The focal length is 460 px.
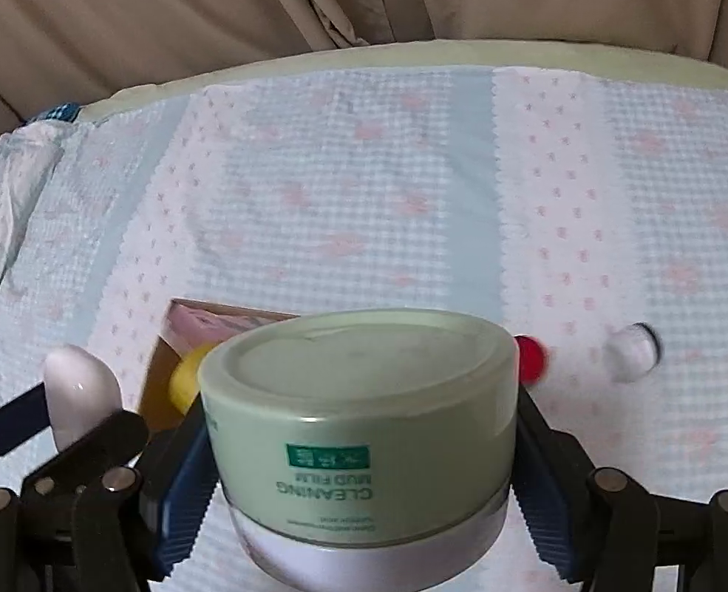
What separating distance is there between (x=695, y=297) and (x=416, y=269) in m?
0.34

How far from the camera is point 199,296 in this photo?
0.59 metres

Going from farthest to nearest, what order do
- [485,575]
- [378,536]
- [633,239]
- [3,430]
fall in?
[633,239] → [485,575] → [3,430] → [378,536]

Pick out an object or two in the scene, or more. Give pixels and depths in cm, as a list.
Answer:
- box (191, 318): 49.8 cm
- pale green jar (361, 417): 6.8 cm

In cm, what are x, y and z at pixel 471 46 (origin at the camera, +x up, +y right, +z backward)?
(42.0, 18.5, -67.1)

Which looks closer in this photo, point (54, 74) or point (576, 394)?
point (576, 394)

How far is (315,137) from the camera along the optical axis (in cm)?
65.9

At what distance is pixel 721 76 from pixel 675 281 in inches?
17.96

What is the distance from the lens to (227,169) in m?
0.68

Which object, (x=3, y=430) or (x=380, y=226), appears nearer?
(x=3, y=430)

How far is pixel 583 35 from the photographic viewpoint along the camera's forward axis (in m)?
0.62

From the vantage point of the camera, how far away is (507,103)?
598 mm

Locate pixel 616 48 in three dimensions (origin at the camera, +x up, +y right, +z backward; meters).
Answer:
(0.418, 0.438, -0.604)

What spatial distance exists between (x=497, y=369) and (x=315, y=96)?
0.71 m

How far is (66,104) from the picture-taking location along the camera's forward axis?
0.93 m

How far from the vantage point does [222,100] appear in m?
0.76

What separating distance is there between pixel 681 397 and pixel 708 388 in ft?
0.12

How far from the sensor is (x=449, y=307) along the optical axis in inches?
19.83
